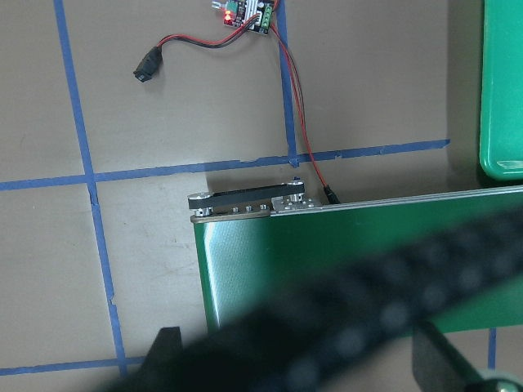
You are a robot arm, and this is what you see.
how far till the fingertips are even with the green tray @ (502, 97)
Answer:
29.1 cm.
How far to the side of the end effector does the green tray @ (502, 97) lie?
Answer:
Right 25.8 cm.
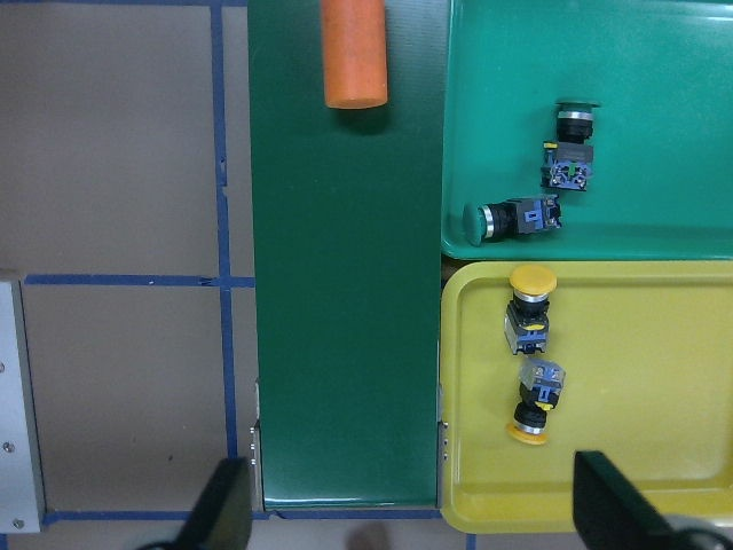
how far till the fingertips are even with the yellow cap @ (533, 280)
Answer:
29.4 cm.
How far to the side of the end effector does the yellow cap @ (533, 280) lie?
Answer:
Right 12.6 cm.
